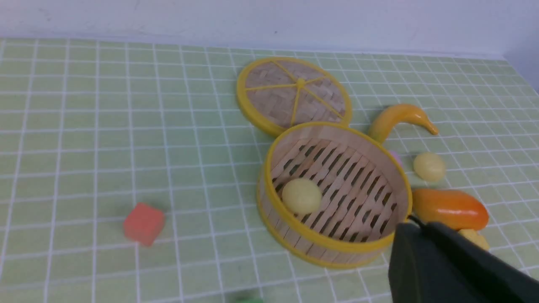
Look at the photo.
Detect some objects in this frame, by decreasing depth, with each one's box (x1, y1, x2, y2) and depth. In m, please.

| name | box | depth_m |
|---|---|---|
| yellow toy banana | [368, 104, 439, 144] | 0.693 |
| round bamboo steamer basket | [237, 57, 352, 136] | 0.690 |
| round bamboo steamer basket | [257, 122, 412, 268] | 0.596 |
| red block | [123, 203, 165, 246] | 0.466 |

